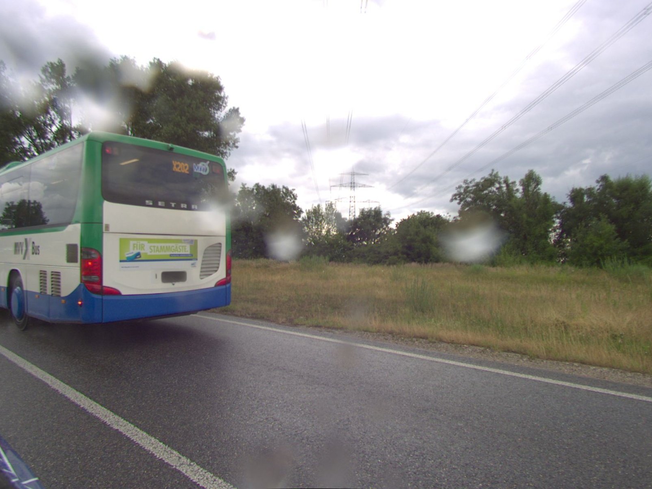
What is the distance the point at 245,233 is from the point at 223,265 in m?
0.60

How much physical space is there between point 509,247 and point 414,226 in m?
8.27

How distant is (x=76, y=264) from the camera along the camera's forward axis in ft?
18.3

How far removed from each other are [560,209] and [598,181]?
3.92 m

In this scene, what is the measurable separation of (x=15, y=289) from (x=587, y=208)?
42.3 m

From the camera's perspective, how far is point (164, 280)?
493 cm

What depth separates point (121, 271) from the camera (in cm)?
476

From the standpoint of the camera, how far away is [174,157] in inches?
275

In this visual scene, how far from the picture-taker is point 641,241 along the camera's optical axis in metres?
36.3

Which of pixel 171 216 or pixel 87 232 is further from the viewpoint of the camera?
pixel 87 232

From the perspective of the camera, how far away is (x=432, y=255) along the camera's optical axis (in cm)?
3702

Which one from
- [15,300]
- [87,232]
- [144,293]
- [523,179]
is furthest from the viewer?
[523,179]

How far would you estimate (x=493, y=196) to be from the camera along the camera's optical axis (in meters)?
40.4

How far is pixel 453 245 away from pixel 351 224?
42.1ft

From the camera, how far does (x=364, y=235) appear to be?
169ft

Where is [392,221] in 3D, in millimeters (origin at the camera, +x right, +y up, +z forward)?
(9151, 3088, 56220)

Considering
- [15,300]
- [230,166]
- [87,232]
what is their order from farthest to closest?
[15,300] > [230,166] > [87,232]

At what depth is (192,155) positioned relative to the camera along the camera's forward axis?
688 centimetres

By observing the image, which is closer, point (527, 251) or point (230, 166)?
point (230, 166)

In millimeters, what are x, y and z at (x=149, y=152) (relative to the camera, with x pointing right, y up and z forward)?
(-2094, 1060, 4789)

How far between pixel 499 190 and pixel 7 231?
40688 millimetres

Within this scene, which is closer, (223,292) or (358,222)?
(223,292)

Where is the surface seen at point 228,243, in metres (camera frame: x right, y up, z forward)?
(-1.38, 0.01, 5.74)
